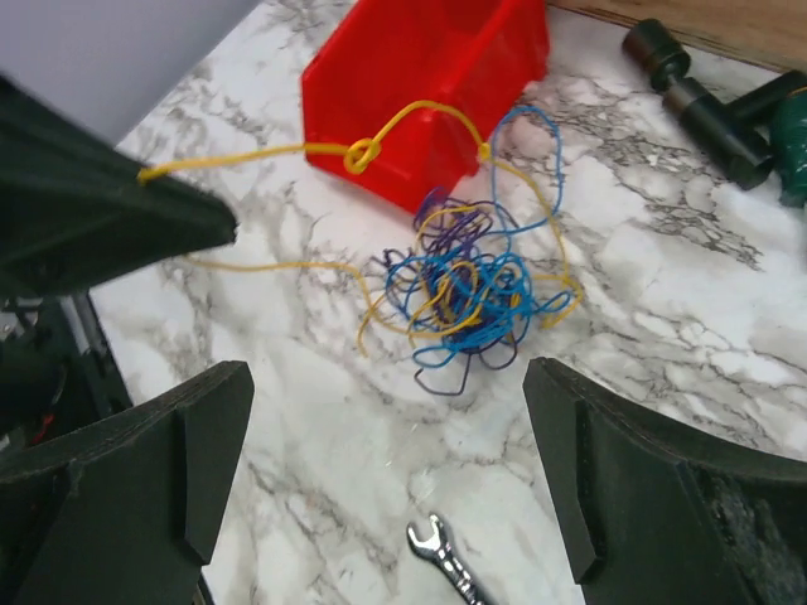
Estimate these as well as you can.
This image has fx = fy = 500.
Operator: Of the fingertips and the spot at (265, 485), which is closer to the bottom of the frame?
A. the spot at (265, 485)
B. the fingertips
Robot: A. the spot at (265, 485)
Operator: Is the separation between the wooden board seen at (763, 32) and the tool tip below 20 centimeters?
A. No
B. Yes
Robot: A. No
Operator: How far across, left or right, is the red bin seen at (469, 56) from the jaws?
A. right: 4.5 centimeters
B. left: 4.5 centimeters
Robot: A. right: 4.5 centimeters
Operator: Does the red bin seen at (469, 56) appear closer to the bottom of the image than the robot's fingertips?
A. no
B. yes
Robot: A. no
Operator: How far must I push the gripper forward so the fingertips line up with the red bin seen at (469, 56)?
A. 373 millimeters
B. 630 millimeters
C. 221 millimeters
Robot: C. 221 millimeters
